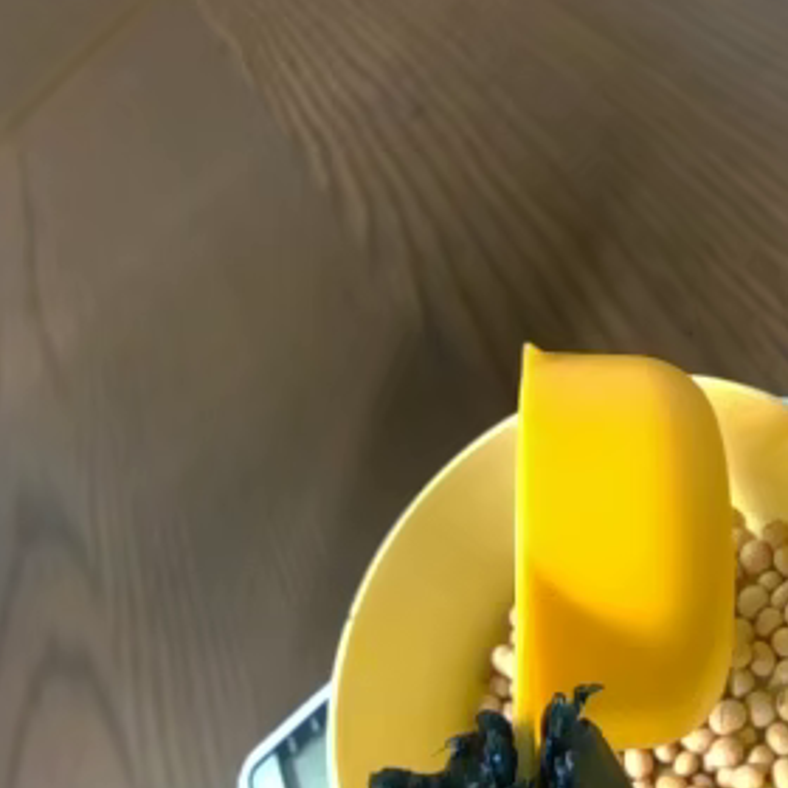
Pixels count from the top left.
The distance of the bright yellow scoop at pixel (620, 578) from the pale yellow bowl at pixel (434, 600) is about 90 millimetres.
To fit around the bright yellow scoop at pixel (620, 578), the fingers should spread 31 millimetres.
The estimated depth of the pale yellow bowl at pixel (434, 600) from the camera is 209 millimetres.
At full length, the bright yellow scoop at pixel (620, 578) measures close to 59 millimetres.
